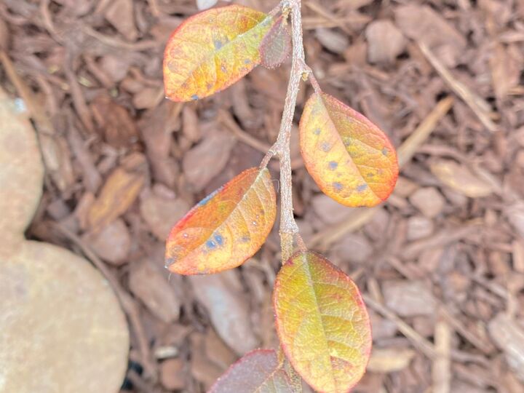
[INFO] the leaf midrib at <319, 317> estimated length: 31 mm.
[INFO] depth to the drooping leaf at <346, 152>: 197 mm.
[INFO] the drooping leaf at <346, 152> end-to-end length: 29 mm.
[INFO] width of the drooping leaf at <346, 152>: 19 mm.
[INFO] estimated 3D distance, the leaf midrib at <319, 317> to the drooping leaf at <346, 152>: 39 mm.
